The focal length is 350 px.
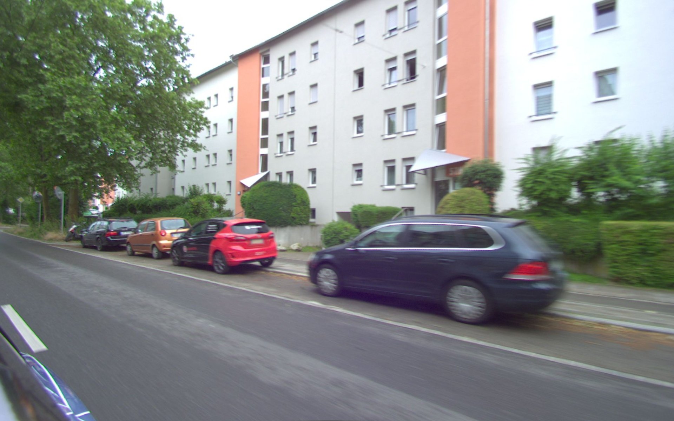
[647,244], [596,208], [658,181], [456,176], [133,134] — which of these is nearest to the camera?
[647,244]

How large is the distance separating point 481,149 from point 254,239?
10311 millimetres

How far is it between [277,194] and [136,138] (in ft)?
37.9

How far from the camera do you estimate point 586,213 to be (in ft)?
35.9

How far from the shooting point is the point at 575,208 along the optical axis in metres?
11.5

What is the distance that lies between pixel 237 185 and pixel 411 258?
22564mm

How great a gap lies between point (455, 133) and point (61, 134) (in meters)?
19.5

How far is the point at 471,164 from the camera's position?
12545 millimetres

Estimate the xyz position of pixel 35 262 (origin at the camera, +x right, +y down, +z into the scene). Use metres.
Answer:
(-10.05, 1.76, 11.88)

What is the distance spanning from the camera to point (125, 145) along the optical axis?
19975 mm

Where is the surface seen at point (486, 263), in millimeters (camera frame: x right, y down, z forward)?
(2066, 702, 4676)

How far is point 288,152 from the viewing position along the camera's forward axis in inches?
946

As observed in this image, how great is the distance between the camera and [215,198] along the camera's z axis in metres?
26.2

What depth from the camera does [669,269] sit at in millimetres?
8122

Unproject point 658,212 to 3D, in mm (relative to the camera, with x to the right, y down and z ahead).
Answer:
(8873, 87, 9508)

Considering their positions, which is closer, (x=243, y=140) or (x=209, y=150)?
(x=243, y=140)

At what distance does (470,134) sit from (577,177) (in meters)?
4.94

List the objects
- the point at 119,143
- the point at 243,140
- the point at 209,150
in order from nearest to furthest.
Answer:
the point at 119,143
the point at 243,140
the point at 209,150

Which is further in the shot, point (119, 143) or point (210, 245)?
point (119, 143)

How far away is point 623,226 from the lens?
857 centimetres

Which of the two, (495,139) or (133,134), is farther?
(133,134)

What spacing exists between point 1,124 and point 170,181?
1486 cm

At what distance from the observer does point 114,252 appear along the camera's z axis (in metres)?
15.9
